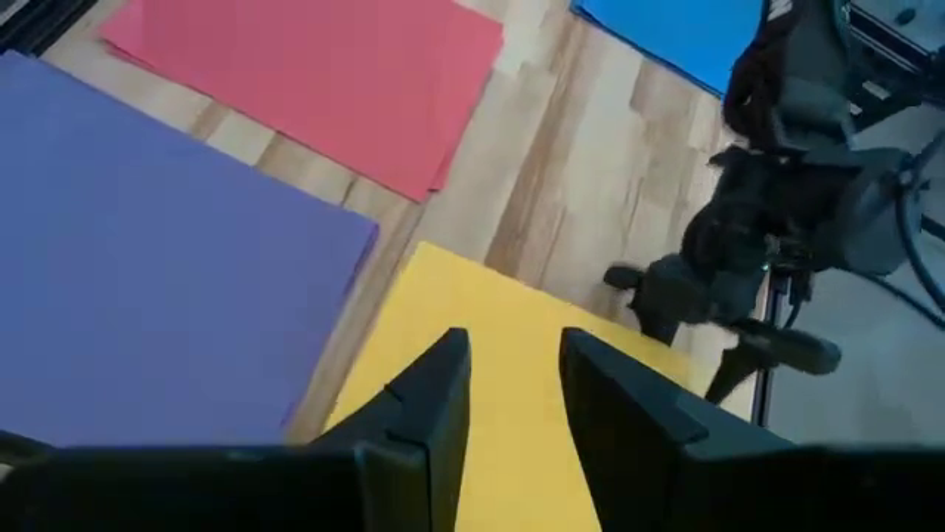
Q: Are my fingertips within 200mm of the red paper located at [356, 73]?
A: No.
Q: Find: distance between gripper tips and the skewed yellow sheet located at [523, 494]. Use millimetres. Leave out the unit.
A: 331
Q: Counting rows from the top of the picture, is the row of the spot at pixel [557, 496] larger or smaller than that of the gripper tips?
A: Larger.
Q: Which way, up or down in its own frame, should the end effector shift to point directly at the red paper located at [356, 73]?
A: up
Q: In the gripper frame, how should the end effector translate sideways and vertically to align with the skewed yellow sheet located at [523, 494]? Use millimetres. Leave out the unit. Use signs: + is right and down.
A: 28, 253
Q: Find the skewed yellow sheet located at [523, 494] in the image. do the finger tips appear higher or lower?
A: Higher.
